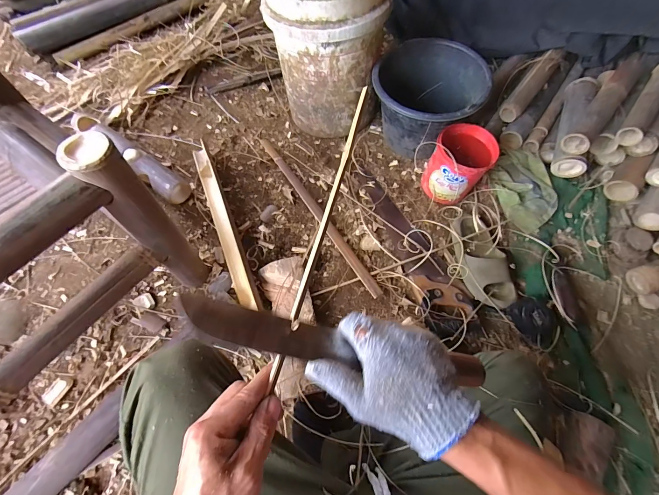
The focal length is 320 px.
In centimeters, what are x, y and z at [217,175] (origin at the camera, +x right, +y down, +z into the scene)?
(-30.2, -19.4, 86.6)

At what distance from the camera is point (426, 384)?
0.289 meters

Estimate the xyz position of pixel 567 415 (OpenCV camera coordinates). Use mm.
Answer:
(468, 331, 632)

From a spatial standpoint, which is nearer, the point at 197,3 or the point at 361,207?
the point at 361,207

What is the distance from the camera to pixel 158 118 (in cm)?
100.9

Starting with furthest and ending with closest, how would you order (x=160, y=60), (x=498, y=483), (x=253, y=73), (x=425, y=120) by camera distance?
(x=253, y=73) > (x=160, y=60) > (x=425, y=120) > (x=498, y=483)

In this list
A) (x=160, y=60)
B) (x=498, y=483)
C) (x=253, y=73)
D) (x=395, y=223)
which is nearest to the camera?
(x=498, y=483)

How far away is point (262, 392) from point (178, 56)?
1.112 metres

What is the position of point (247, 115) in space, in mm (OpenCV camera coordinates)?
(-262, -420, 1024)

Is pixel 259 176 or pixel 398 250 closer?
pixel 398 250

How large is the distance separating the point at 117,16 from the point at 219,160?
704mm

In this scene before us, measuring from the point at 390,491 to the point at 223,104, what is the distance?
1.076m

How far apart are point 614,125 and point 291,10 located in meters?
0.777

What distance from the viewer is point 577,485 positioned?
0.260 m

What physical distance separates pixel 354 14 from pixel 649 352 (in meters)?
0.983

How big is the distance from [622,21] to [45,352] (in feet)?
5.180

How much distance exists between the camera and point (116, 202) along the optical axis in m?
0.463

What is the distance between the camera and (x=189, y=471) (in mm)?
236

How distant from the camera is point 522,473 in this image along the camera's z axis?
10.38 inches

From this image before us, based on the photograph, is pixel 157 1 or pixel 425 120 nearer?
pixel 425 120

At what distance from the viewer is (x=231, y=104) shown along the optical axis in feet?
3.410

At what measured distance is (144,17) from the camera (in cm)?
112.7

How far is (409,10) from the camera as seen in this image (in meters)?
1.102
